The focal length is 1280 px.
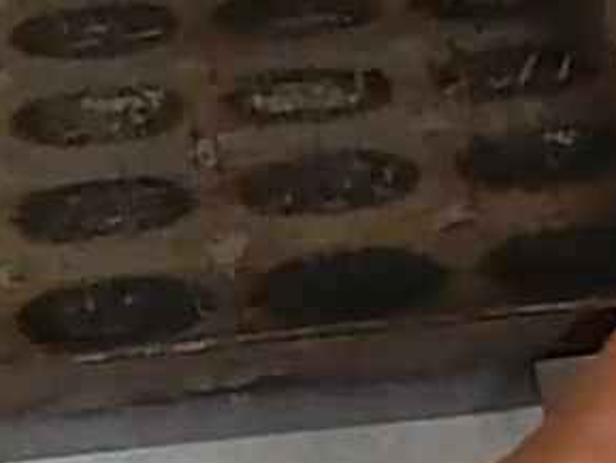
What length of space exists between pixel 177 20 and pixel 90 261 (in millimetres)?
163

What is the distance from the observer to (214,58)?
27.62 inches

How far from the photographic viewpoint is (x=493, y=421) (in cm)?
60.6

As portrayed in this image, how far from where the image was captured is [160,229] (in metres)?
0.637

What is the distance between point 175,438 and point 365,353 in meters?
0.093

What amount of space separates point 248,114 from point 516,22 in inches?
6.67

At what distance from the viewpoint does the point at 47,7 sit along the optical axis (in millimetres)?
716

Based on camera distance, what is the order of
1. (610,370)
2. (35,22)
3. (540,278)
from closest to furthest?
(610,370), (540,278), (35,22)

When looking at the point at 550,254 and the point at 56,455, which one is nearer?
the point at 56,455

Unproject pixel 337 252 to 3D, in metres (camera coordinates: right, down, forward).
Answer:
(0.014, 0.010, 0.640)

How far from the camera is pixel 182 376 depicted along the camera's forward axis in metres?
0.573

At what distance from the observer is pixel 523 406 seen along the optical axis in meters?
0.610

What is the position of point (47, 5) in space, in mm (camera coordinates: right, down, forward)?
(-148, -128, 715)

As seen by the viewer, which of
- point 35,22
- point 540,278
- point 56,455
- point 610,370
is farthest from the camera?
point 35,22

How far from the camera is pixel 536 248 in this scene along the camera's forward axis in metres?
0.639

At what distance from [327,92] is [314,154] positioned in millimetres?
45

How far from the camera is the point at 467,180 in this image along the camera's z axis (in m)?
0.670

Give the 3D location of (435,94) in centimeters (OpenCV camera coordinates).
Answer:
(6.9, -7.4, 70.0)

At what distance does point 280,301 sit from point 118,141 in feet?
0.424

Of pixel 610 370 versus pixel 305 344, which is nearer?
pixel 610 370

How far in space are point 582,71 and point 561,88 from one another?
0.022m

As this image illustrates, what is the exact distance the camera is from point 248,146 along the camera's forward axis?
67.0 centimetres

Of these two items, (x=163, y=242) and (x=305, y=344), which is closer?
(x=305, y=344)
